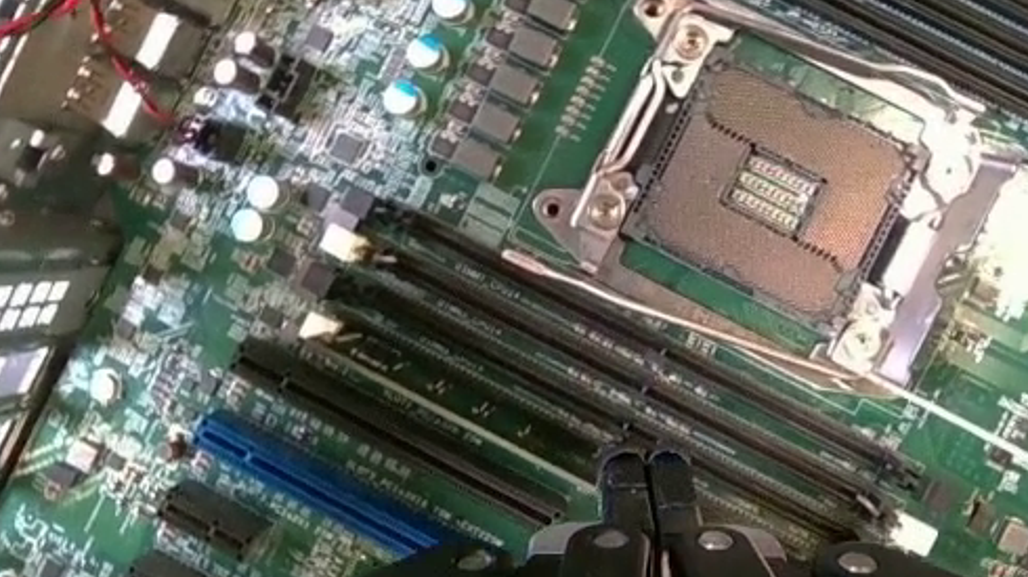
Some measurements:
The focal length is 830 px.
required jaw opening for the empty CPU socket seen at [775, 179] (cm) = 5.8
